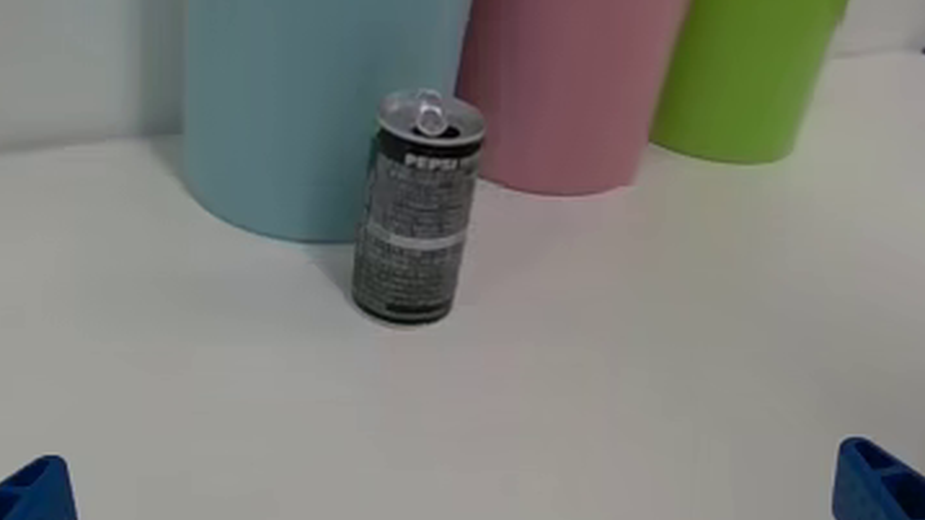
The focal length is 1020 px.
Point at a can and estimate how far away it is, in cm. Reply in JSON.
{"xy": [422, 172], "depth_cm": 45.4}
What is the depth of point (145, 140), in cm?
62.2
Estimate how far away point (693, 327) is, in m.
0.526
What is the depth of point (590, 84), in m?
0.607
